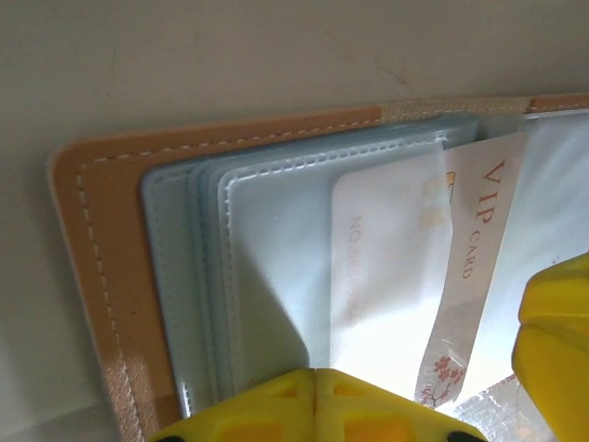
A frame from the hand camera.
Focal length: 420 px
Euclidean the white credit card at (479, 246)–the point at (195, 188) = 0.074 m
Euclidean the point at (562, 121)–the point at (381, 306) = 0.070 m
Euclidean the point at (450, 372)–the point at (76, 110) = 0.119 m
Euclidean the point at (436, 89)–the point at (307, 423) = 0.071 m
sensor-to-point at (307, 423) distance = 0.066 m
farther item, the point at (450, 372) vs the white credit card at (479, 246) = The point at (450, 372)
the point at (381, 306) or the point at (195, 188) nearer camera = The point at (195, 188)
